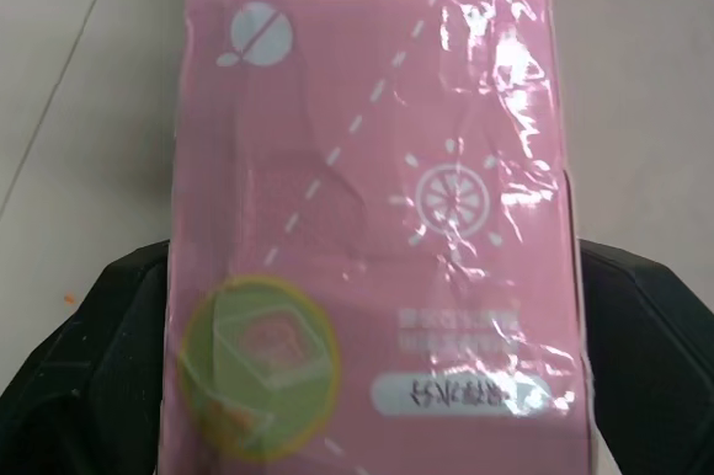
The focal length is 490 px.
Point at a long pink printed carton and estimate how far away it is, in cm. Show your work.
Pixel: (376, 358)
Endpoints: (174, 222), (570, 222)
Apparent span = 570 - 174 = 396 px
Actual span ≈ 5.6 cm
Depth = focal length · actual span / apparent span = 490 · 5.6 / 396 = 6.9 cm
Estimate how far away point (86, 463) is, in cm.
6.2
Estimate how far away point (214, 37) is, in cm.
7.3
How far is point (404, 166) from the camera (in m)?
0.066
